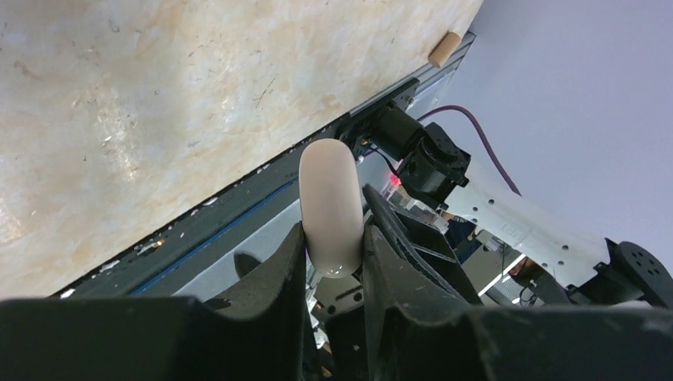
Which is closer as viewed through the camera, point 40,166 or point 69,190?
point 40,166

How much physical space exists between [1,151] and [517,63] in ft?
2.396

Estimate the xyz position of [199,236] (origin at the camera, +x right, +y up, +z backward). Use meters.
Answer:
(-0.134, -0.045, -0.359)

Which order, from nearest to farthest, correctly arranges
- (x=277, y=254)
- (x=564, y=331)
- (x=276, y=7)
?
1. (x=564, y=331)
2. (x=277, y=254)
3. (x=276, y=7)

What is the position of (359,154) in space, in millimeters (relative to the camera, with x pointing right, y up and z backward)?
(36, 55, -569)

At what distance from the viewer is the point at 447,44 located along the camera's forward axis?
0.551 m

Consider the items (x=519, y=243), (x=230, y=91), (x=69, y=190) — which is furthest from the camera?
(x=519, y=243)

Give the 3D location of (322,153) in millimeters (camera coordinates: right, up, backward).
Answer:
(-5, 14, -133)

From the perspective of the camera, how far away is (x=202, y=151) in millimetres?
275

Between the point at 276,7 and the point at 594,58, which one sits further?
the point at 594,58

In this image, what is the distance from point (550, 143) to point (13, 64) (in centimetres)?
78.2

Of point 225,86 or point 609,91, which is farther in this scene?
point 609,91

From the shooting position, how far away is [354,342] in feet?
0.771

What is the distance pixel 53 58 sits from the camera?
0.151 m

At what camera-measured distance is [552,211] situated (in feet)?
2.545

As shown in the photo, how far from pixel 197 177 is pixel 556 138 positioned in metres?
0.669

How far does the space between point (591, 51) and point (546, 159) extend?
0.708 ft

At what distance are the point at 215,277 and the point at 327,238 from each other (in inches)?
14.54

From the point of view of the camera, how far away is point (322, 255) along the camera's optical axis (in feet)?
0.431

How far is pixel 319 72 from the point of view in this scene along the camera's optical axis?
33.3cm

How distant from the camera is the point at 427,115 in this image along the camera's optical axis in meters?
0.778

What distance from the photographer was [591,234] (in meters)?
0.452

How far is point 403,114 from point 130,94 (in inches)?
15.02
